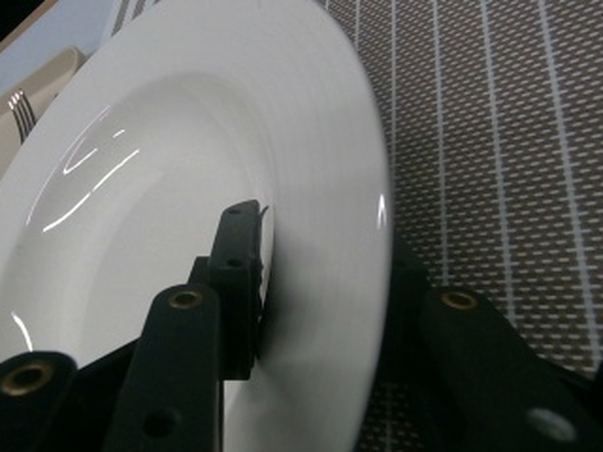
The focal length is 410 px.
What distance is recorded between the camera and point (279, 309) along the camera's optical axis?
7.7 centimetres

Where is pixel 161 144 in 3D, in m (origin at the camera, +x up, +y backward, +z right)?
(0.034, -0.165, -0.058)

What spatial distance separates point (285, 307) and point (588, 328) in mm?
59

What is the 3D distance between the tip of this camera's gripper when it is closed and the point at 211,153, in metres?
0.058

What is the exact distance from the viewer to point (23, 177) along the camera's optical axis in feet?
0.607

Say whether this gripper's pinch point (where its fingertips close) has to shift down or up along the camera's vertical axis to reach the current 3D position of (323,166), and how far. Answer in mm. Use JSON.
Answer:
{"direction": "up", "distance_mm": 18}

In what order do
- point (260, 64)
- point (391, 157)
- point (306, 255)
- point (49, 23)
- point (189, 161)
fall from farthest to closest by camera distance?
point (49, 23), point (189, 161), point (391, 157), point (260, 64), point (306, 255)

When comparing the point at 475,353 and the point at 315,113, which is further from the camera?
the point at 315,113

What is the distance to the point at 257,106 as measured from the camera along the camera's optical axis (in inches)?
3.86

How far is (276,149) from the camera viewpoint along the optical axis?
9.1cm

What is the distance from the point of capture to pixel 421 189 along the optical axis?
11.3 cm

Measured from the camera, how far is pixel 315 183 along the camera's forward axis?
0.080 m

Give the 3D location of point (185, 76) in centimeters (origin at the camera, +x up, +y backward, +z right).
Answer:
(5.1, -13.6, -3.9)

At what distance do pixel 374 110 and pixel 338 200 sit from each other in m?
0.017

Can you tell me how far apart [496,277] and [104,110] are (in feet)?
0.521

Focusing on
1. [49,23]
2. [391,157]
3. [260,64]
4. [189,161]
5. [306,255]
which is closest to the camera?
[306,255]

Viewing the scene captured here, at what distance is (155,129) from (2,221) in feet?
0.304

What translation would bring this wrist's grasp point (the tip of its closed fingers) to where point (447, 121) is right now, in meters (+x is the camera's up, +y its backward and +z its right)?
(0.035, -0.003, 0.041)

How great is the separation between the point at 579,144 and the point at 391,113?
49 mm

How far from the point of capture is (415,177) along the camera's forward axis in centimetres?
11.5

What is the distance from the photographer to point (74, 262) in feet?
0.587

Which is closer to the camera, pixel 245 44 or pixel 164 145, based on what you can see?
pixel 245 44

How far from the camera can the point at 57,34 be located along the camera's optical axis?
350mm

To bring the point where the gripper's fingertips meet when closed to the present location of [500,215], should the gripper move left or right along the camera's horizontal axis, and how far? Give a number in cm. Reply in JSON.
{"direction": "right", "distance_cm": 4.7}

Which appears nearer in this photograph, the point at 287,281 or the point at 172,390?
the point at 172,390

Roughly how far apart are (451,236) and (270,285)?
0.050 m

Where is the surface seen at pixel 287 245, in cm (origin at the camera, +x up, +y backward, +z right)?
(-0.4, -8.1, -0.3)
